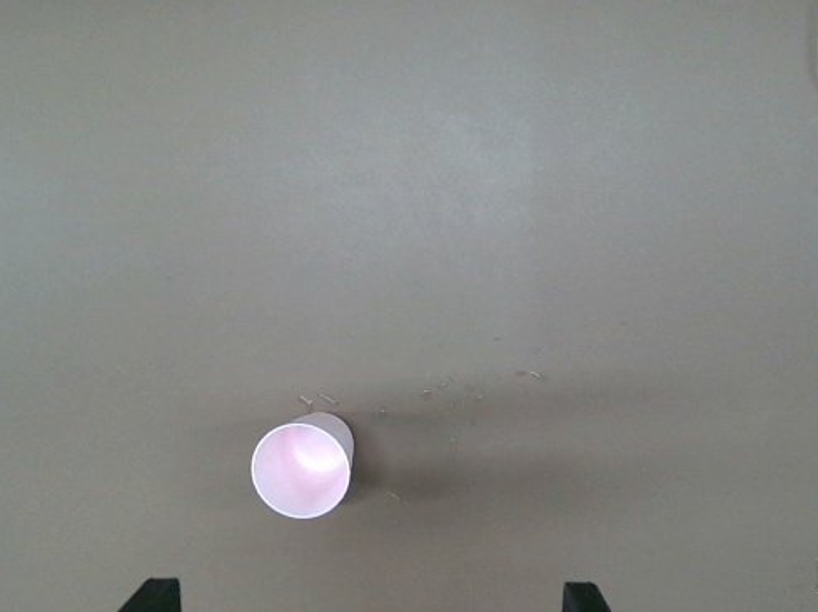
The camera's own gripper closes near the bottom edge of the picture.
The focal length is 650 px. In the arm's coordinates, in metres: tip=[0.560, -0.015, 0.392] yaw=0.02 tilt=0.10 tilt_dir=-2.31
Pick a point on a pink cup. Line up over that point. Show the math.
Pink cup: pixel (301, 462)
Going straight down, the gripper lands at: (437, 348)
Gap right in the picture ≈ -0.118 m
Gap up in the picture ≈ -0.095 m
Picture right, in the arm's axes = (cos(yaw), sin(yaw)) = (cos(0.02), sin(0.02)) = (1.000, 0.020)
Picture up, in the arm's axes = (-sin(yaw), cos(yaw)) = (-0.020, 1.000)
Move = gap right × picture right + gap up × picture up = -0.118 × (1.000, 0.020) + (-0.095) × (-0.020, 1.000) = (-0.116, -0.097) m
Goal = tip + move = (0.560, -0.015) + (-0.116, -0.097) = (0.444, -0.112) m
Distance to move = √((-0.116)² + (-0.097)²) = 0.151 m
Already lined up (within 0.02 m)? 0.151 ≥ 0.02, so no
